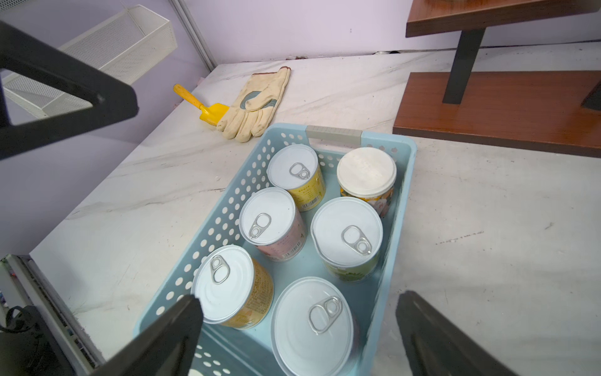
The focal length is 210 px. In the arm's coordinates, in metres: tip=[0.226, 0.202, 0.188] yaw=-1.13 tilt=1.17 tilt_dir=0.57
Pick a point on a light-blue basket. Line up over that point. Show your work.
Light-blue basket: at (221, 221)
Spot straight below the gripper: (335, 335)
Gap right in the picture ~ -0.136 m
Gap up in the picture ~ 0.118 m
Picture right, in the arm's axes = (cos(yaw), sin(yaw)) = (cos(-1.13), sin(-1.13)) = (0.427, -0.904)
Picture up, in the arm's axes = (-sin(yaw), cos(yaw)) = (0.904, 0.427)
Move = gap right * picture right + gap up * picture up = -0.136 * (0.427, -0.904) + 0.118 * (0.904, 0.427) = (0.049, 0.173) m
New position = tip + move = (0.226, 0.202) + (0.049, 0.173) = (0.275, 0.375) m
Distance to move = sqrt(0.049**2 + 0.173**2) = 0.180 m
Lined up already (within 0.02 m)? 0.180 >= 0.02, so no
